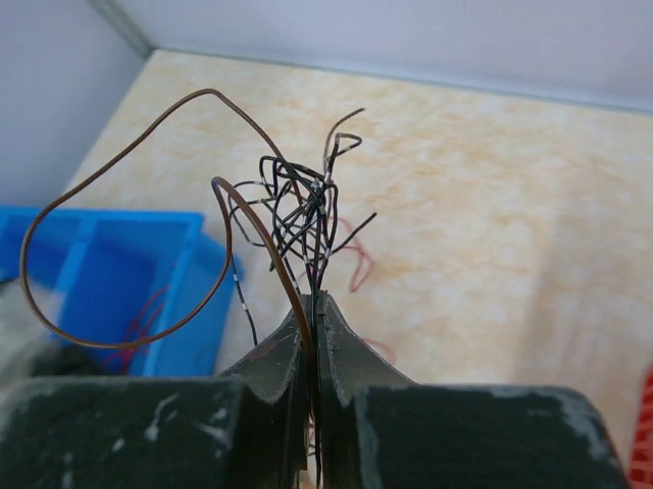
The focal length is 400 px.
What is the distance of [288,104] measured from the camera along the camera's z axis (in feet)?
1.898

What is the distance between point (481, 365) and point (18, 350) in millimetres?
358

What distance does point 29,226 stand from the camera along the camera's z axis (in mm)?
508

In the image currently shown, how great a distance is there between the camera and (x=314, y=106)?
0.561 m

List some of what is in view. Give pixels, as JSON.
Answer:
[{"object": "brown cable", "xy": [103, 171]}]

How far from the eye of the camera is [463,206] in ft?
1.453

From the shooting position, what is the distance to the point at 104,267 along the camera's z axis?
1.524ft

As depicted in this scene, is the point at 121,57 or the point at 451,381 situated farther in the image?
the point at 121,57

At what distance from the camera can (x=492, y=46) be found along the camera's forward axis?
444 millimetres

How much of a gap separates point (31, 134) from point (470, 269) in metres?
0.701

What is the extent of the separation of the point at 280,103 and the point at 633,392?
53.1cm

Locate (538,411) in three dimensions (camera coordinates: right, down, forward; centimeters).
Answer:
(1.7, 1.3, 3.2)

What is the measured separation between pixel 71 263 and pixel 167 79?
395mm

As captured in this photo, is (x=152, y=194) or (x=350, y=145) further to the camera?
(x=152, y=194)

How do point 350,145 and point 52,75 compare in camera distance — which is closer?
point 350,145

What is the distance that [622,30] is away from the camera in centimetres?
36.8

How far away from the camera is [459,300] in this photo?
0.408 meters

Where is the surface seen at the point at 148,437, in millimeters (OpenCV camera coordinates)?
(-14, 15, 31)
